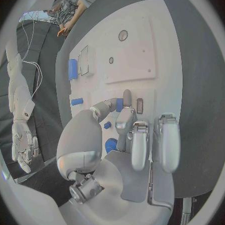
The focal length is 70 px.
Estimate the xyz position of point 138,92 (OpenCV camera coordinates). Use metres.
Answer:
(0.048, -0.031, 0.119)

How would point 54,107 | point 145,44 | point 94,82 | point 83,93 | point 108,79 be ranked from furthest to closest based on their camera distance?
point 54,107 > point 83,93 > point 94,82 > point 108,79 > point 145,44

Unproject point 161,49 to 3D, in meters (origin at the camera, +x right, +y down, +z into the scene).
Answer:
(0.087, -0.090, 0.081)

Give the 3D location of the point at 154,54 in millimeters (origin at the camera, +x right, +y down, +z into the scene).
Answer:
(73, -83, 89)

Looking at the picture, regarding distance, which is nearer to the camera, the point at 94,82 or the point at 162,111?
the point at 162,111

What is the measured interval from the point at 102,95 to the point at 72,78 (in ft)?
0.52

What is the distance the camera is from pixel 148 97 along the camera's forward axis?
11.0 centimetres

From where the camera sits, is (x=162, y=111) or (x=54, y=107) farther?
(x=54, y=107)

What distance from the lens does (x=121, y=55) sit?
12.2 centimetres

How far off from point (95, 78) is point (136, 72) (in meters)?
0.12

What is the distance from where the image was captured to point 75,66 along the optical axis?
21.5 cm

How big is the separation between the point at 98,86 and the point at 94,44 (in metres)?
0.11

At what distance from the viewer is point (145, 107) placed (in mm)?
117

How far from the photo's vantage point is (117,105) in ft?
0.42

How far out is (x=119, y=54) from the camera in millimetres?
123

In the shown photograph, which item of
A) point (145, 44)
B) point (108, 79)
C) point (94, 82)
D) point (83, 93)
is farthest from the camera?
point (83, 93)

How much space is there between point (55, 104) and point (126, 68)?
113.9 cm

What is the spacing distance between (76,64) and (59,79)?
36.0 cm

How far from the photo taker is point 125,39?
0.11m

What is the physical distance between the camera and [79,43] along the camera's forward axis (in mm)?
205

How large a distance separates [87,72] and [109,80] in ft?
0.24

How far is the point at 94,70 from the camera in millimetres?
175

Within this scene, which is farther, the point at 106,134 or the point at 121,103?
the point at 106,134
